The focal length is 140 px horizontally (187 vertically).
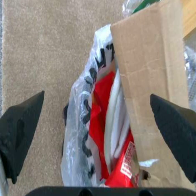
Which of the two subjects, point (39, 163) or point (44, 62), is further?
point (44, 62)

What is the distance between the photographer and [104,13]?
0.55 meters

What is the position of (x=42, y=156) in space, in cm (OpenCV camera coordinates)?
(-14.3, 11.2, 33.6)

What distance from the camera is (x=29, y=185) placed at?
1.017 ft

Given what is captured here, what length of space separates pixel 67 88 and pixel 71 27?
0.17m

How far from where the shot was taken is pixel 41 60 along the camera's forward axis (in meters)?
0.40

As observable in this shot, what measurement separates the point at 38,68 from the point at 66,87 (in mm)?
91

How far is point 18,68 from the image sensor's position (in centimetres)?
36.4

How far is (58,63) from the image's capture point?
0.42m

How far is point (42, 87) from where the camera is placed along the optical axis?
379mm

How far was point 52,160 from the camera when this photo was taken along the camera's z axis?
0.34 m

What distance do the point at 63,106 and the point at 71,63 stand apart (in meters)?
0.11

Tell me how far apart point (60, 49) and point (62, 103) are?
0.446ft

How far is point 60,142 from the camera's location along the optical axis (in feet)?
1.19

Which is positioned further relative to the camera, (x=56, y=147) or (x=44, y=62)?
(x=44, y=62)

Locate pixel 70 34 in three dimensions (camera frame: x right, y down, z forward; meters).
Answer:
(-0.094, -0.162, 0.459)
